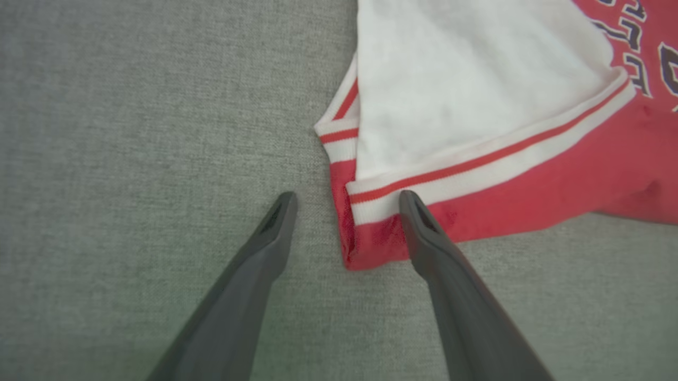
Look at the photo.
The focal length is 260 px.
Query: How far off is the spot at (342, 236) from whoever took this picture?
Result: It's roughly 0.098 meters from the lens.
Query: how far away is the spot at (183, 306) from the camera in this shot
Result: 0.086 meters from the camera.
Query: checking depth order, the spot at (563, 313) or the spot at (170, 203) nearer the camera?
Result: Going with the spot at (170, 203).
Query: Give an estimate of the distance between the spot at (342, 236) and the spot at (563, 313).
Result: Best guess: 0.112 meters.
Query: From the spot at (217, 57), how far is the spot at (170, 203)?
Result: Around 0.058 meters.
